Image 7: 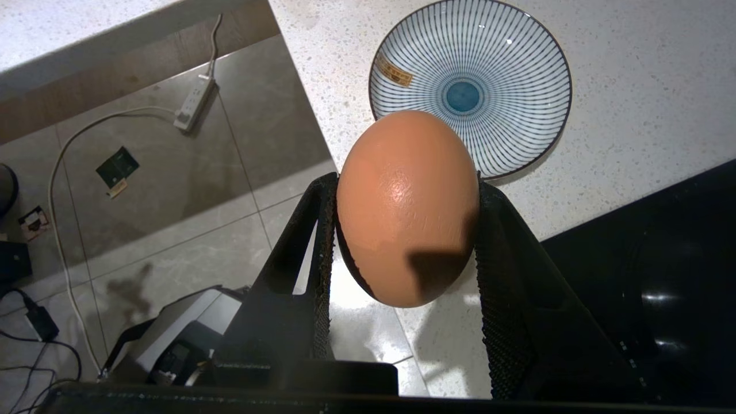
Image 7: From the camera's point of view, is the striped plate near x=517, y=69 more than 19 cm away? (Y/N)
Y
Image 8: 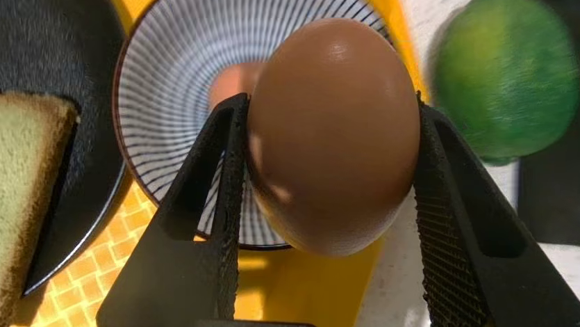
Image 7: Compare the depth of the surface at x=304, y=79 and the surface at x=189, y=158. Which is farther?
The surface at x=189, y=158
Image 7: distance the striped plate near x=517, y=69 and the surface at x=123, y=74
Approximately 157.0 cm
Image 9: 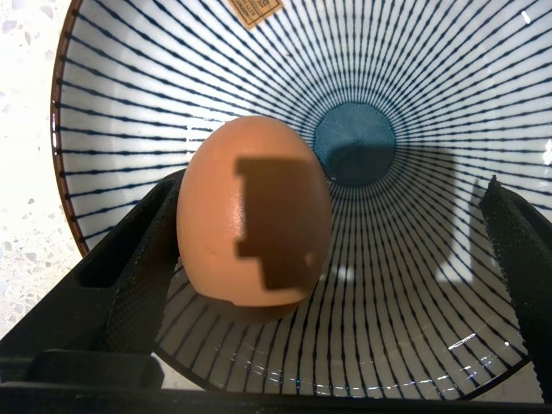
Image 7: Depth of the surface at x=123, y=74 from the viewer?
Approximately 141.8 cm
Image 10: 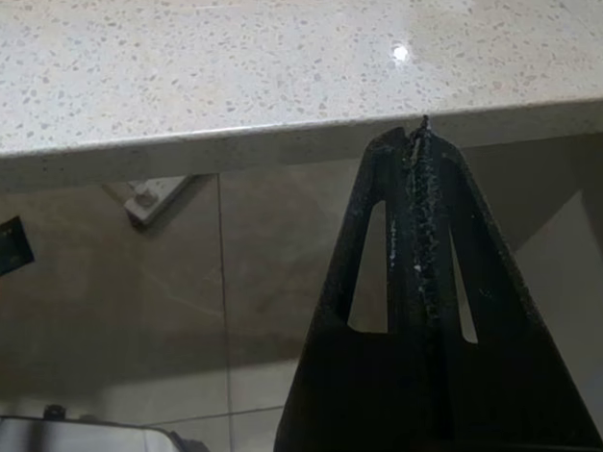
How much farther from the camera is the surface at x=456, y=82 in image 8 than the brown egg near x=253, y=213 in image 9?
13.1 cm
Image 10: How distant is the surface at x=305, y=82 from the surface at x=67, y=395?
Approximately 96.8 cm
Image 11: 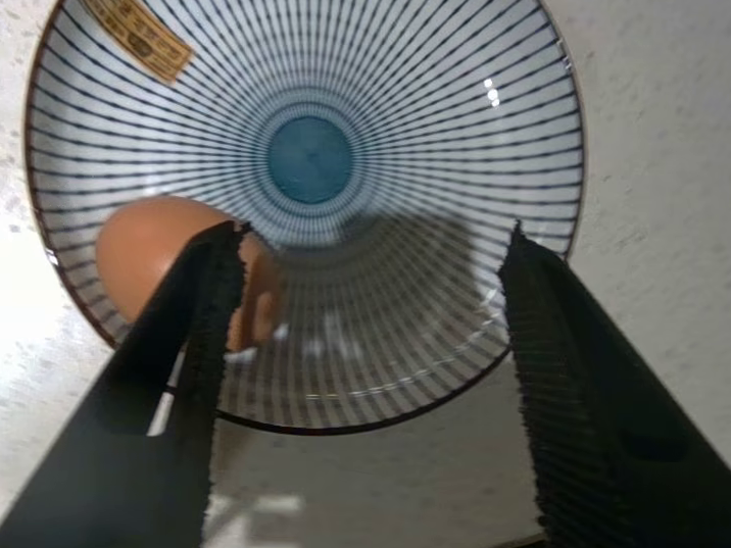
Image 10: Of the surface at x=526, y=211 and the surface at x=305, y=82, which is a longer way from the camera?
The surface at x=526, y=211
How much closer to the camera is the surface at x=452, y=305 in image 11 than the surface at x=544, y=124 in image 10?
10.0 cm
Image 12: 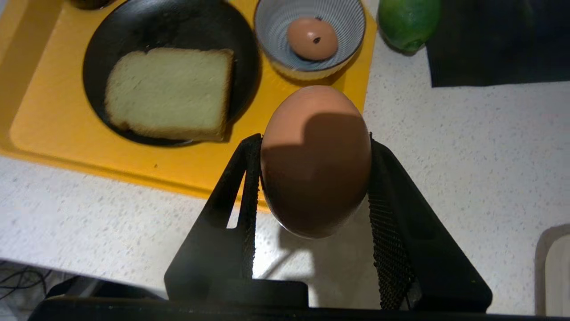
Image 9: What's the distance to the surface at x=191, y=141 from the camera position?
Approximately 12.4 cm
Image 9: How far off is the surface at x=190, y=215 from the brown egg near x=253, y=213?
Approximately 1.6 cm
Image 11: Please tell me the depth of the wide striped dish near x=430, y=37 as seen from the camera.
Approximately 23.2 cm
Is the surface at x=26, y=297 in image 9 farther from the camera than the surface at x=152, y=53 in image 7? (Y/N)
N
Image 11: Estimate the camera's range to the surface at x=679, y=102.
Approximately 28.5 cm
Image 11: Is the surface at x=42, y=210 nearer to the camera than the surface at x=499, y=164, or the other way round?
The surface at x=42, y=210
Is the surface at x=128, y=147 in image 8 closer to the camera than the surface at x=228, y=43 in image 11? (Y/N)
Y
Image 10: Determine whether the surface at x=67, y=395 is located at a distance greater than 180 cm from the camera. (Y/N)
N
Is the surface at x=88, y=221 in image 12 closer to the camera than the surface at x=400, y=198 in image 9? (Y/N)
N
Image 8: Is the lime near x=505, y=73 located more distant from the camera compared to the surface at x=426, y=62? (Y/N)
N
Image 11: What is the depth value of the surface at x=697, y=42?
Approximately 28.9 cm
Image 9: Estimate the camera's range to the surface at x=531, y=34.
Approximately 11.9 cm
